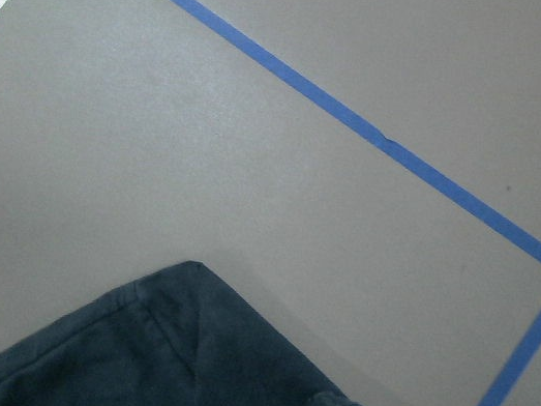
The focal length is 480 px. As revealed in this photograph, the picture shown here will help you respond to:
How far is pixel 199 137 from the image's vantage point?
0.305 m

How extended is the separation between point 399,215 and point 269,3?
0.539 feet

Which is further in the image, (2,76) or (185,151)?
(2,76)

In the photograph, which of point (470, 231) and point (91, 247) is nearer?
point (470, 231)

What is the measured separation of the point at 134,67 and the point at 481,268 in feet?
0.820

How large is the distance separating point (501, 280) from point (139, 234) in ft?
0.705

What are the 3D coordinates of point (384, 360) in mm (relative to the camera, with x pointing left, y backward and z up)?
(-64, -266, -89)

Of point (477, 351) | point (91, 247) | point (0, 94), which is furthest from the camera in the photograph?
point (0, 94)

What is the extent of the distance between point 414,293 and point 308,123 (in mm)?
121

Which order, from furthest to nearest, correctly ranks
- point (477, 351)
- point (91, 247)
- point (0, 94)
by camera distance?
1. point (0, 94)
2. point (91, 247)
3. point (477, 351)

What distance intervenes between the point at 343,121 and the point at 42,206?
0.196m

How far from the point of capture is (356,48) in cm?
30.7

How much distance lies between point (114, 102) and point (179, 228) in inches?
3.76

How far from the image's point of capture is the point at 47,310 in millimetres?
291

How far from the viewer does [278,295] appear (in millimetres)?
279

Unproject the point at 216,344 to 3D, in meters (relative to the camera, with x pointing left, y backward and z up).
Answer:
(0.030, -0.265, -0.078)

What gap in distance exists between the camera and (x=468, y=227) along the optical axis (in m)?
0.276

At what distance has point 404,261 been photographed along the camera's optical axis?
10.86 inches

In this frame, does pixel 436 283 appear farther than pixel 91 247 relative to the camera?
No

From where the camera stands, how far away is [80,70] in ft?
1.056

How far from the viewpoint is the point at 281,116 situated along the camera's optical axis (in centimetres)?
30.2

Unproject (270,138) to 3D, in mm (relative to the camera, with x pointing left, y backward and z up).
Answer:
(0, -300, 41)

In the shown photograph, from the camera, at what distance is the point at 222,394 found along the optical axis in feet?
0.845
